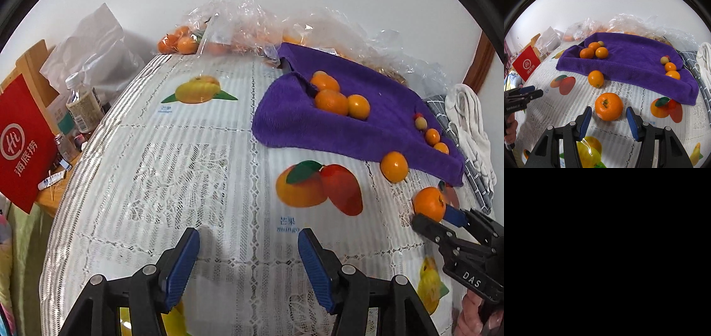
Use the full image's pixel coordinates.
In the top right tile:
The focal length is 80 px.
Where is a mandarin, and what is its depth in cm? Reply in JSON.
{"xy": [608, 106], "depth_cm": 10.0}
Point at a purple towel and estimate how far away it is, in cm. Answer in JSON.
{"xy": [633, 62], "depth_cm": 19.2}
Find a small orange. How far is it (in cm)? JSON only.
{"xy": [595, 79], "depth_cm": 14.0}
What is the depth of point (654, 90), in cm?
14.1
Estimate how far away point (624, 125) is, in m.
0.112
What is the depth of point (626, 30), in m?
0.278
